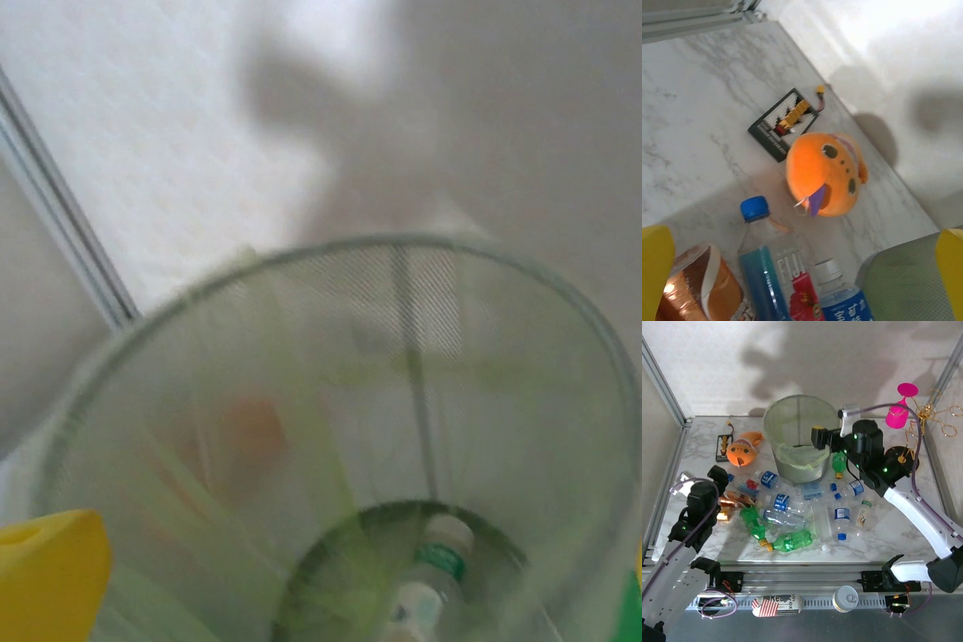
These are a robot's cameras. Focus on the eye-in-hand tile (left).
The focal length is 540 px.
(1) You're trying to reach the bottle at 425,583. Move left or right?
Solution: Right
(2) how far do I still have to push forward to be even with the bin at 590,412
I need it in mm.
Solution: 141 mm
(3) left/right distance from the fingertips to the bin at 590,412
I need it in mm.
Solution: Right 99 mm
(4) At what distance from the camera does the bottle at 425,583 appear? I need it in mm.
Solution: 409 mm
(5) Which vertical way does the arm shift, in its camera's picture, to aim straight at the bottle at 425,583?
Solution: Down
